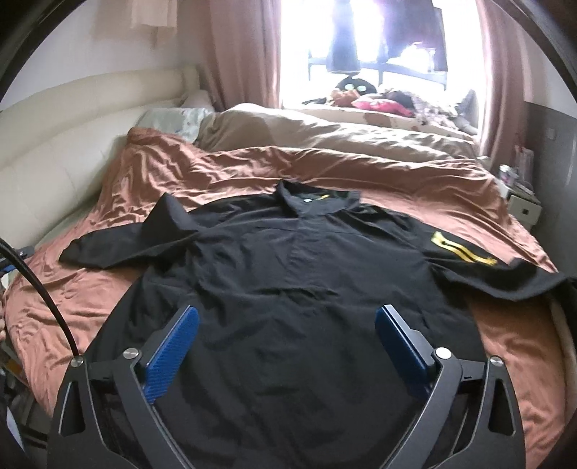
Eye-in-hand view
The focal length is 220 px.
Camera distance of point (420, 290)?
Approximately 0.303 m.

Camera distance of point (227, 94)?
Approximately 1.444 m.

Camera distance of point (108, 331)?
Approximately 0.246 m.

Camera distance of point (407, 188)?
Approximately 0.703 m.

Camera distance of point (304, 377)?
Approximately 0.211 m.

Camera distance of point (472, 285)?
Approximately 0.289 m.

